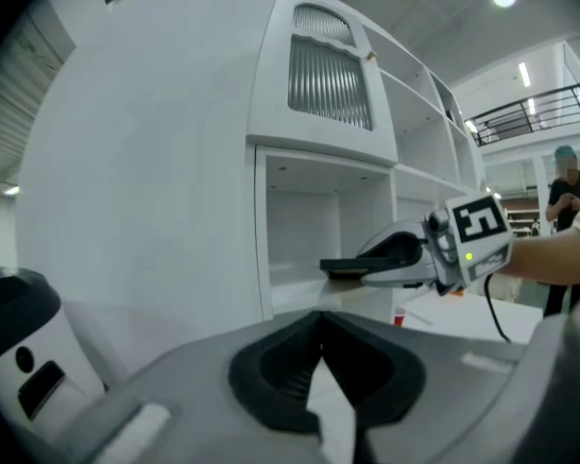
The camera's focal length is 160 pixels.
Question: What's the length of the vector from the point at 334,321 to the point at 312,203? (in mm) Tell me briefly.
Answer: That's roughly 479 millimeters.

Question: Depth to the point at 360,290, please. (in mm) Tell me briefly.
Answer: Roughly 302 millimeters.

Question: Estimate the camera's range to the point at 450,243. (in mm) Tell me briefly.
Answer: Estimated at 133 millimeters.

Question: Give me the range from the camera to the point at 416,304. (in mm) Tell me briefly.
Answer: It's roughly 601 millimeters from the lens.

